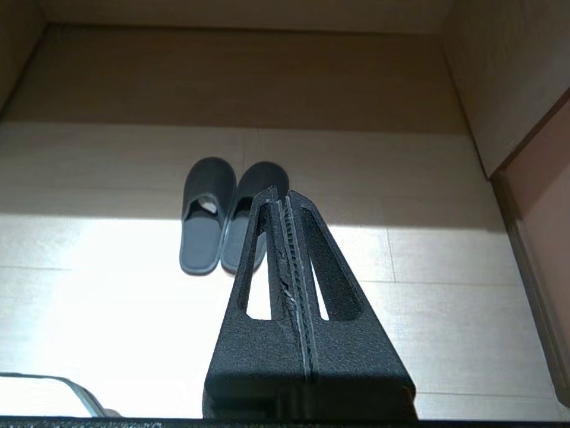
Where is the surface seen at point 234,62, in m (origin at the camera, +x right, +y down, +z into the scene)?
(-0.142, -0.417, 1.050)

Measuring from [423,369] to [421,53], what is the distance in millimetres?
856

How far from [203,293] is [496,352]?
53.5 cm

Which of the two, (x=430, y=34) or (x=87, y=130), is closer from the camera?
(x=87, y=130)

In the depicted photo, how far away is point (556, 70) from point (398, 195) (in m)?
0.346

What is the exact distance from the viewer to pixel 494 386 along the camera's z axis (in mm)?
674

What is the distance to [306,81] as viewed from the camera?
3.375 feet

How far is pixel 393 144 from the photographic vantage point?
93.8cm

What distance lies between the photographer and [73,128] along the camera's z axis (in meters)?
0.897

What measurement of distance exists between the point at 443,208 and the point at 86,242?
2.473 feet

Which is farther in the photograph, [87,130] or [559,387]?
[87,130]

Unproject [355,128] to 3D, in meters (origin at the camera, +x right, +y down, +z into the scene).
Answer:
(0.171, -0.209, 0.955)

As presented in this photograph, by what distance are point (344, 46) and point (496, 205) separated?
0.595 metres

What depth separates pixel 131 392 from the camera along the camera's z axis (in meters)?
0.619

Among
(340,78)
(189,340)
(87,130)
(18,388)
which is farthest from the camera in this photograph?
(340,78)

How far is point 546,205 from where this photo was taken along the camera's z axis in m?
0.742

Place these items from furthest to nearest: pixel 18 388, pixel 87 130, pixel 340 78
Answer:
1. pixel 340 78
2. pixel 87 130
3. pixel 18 388

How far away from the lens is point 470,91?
38.29 inches

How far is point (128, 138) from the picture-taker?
0.892 metres

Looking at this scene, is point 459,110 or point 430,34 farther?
point 430,34

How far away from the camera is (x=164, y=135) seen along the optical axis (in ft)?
2.967

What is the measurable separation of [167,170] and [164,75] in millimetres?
320

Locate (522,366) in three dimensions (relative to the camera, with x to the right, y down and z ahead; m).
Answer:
(0.411, 0.265, 0.696)
